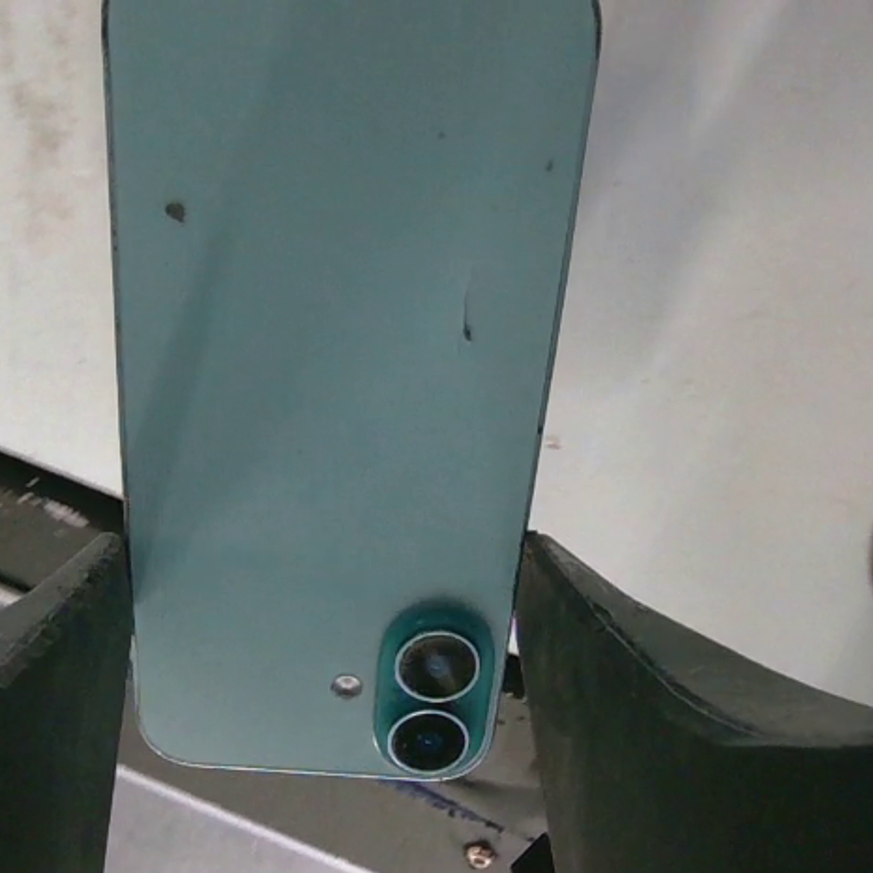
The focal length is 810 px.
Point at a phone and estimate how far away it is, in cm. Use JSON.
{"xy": [345, 132], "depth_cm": 11.4}
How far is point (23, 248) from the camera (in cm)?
20.8
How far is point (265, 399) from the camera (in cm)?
13.0
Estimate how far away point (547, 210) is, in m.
0.118
